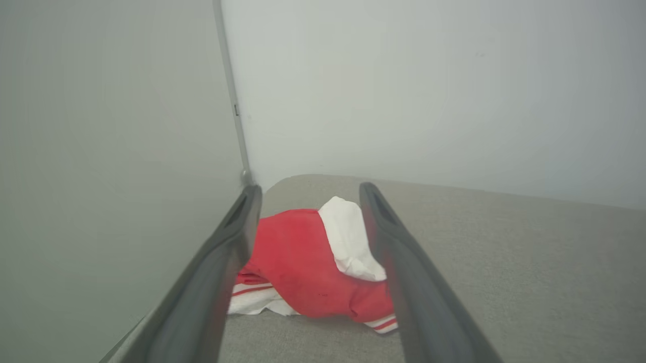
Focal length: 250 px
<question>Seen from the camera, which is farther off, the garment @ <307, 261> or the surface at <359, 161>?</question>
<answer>Looks like the surface at <359, 161>.</answer>
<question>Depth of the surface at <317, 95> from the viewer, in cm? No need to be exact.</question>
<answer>Depth: 69 centimetres.</answer>
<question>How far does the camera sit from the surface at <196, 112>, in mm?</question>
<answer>637 millimetres from the camera.</answer>
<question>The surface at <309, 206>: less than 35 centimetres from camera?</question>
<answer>no</answer>
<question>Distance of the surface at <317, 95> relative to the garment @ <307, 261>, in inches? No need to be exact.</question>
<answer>~21 inches</answer>
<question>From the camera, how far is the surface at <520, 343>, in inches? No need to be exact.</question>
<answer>The surface at <520, 343> sits about 8 inches away.</answer>
